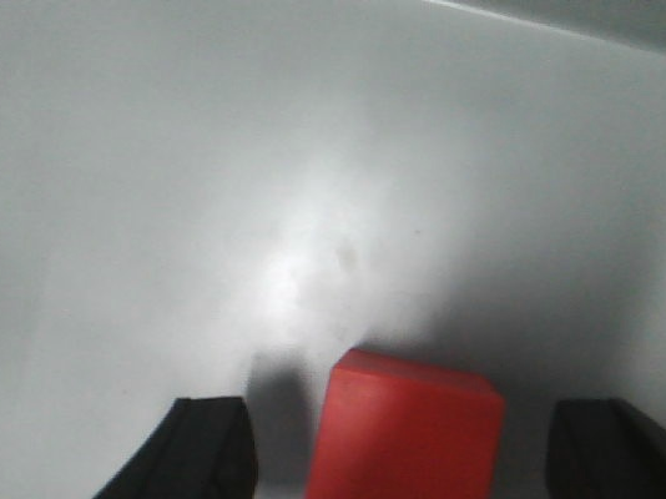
horizontal and vertical gripper correction for the red block	0.3 centimeters right; 0.0 centimeters down
